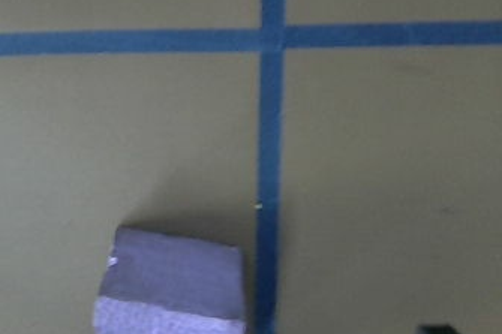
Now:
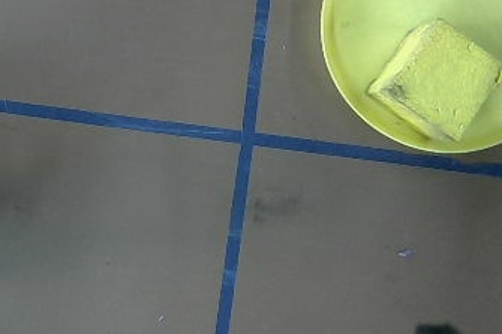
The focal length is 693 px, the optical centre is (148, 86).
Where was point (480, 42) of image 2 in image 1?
out of view
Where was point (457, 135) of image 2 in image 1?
out of view
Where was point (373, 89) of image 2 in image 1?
out of view
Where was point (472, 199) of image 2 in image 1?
out of view
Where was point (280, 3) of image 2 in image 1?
out of view
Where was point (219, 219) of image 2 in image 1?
out of view
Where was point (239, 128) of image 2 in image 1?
out of view
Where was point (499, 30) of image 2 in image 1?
out of view
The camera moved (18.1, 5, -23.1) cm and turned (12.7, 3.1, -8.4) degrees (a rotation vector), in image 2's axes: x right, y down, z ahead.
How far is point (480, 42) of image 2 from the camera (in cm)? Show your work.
Match in image 1: out of view, so can't triangulate
Estimated depth ≈ 51.6 cm
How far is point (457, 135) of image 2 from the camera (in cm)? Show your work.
Match in image 1: out of view, so can't triangulate
Estimated depth ≈ 45.3 cm
